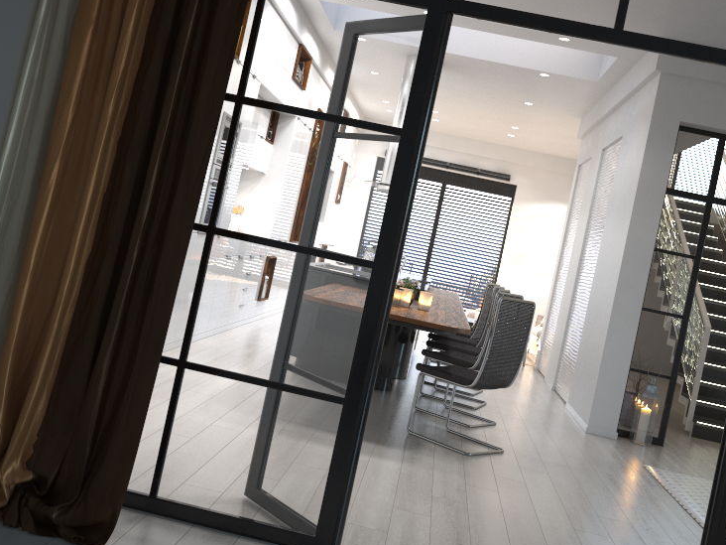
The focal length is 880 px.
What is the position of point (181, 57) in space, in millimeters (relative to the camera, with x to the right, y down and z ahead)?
(-624, -741, 2999)

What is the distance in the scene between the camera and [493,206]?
16.1m

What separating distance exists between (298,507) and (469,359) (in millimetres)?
3629

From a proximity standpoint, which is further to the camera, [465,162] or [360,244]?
[465,162]

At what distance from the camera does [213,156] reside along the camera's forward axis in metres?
3.38

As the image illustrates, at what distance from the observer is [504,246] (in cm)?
1572

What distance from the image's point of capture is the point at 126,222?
3.08 meters

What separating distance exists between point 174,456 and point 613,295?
16.1 ft

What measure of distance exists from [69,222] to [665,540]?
3.35 meters

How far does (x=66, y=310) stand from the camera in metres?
3.10

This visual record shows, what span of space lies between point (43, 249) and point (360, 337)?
3.87ft

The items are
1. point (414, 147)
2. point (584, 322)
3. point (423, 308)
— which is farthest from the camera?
point (584, 322)

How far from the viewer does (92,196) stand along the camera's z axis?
3.06 metres

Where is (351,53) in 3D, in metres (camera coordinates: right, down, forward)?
(-0.04, -0.84, 3.32)

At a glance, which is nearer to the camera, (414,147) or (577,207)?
(414,147)

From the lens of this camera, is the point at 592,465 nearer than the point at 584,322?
Yes

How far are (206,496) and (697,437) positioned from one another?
6.32m

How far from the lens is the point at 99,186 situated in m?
3.10

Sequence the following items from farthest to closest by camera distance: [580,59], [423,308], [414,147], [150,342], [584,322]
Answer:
[580,59] > [584,322] > [423,308] > [414,147] > [150,342]

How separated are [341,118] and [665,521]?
123 inches

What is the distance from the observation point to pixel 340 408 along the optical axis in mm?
3347

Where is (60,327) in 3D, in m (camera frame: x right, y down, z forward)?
(-1.05, 0.19, 3.09)

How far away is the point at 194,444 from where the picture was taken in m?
3.40
